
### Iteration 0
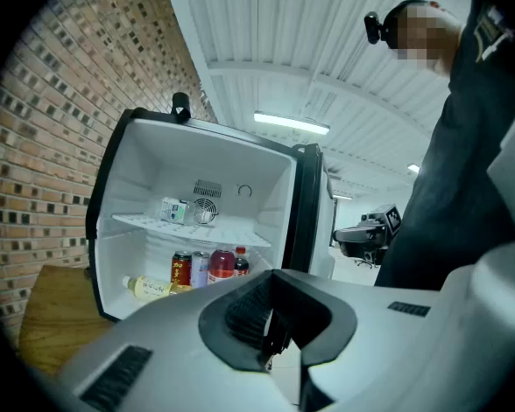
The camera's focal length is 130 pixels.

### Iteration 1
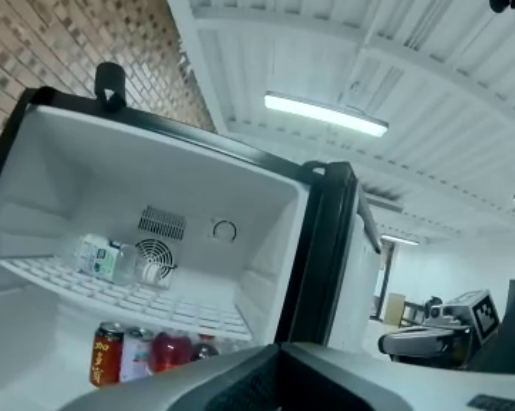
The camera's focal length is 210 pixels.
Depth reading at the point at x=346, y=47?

1392 mm.

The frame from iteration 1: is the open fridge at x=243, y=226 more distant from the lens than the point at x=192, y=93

No.

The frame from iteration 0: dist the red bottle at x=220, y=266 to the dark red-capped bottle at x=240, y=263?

83 mm.

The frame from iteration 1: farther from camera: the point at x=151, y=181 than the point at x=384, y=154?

No.

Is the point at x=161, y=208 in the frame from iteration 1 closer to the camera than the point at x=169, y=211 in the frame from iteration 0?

No.

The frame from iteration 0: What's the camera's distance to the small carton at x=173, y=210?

327 mm.

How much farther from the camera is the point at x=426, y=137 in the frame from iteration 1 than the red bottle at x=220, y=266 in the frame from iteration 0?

1824 mm.

